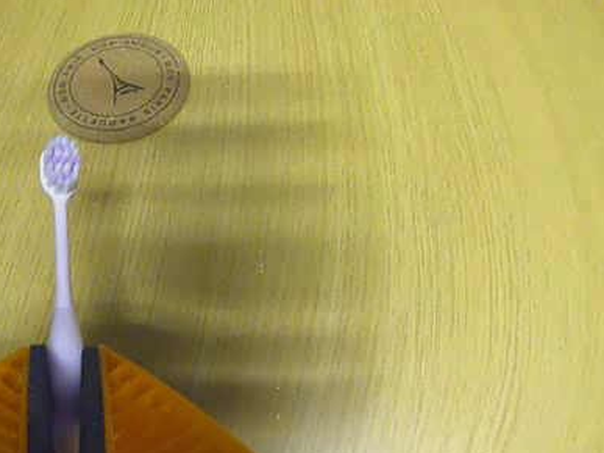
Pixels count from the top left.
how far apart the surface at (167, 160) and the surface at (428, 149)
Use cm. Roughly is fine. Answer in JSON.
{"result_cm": 16}
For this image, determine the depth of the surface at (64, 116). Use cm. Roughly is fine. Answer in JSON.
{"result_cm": 28}
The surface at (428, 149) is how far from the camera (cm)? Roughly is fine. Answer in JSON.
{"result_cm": 30}
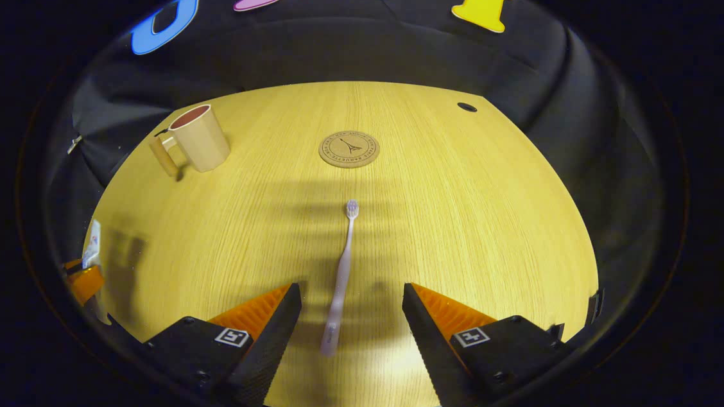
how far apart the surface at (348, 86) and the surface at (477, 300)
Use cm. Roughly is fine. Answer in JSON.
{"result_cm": 58}
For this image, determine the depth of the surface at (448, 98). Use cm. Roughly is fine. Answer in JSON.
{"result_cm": 45}
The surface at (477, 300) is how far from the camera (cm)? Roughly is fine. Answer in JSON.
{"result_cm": 18}
